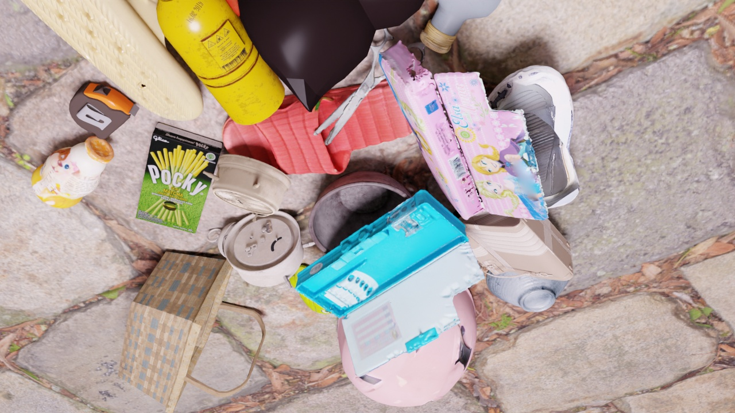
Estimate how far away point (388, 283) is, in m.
0.643
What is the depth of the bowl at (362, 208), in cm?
69.9
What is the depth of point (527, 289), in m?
0.795
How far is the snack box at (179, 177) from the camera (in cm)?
68.6
